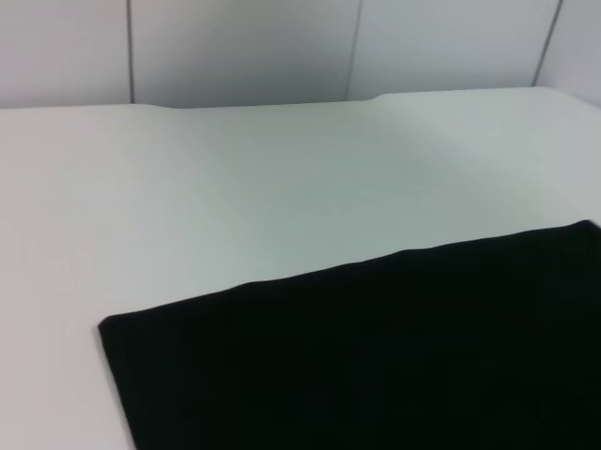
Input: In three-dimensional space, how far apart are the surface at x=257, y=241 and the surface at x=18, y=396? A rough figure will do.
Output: approx. 24 cm
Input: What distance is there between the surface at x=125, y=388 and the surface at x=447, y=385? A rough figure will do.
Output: approx. 22 cm
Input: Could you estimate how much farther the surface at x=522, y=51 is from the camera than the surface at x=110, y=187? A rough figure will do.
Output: approx. 43 cm
